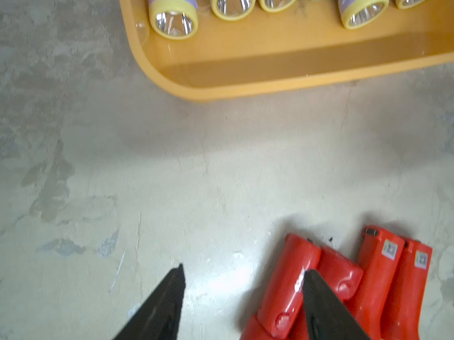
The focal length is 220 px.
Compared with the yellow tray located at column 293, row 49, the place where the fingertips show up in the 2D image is lower.
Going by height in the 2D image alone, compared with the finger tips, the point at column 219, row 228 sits higher.
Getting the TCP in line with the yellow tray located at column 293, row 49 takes 5.4 cm to the right and 7.9 cm up.
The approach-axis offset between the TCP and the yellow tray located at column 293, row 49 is 21.5 cm.
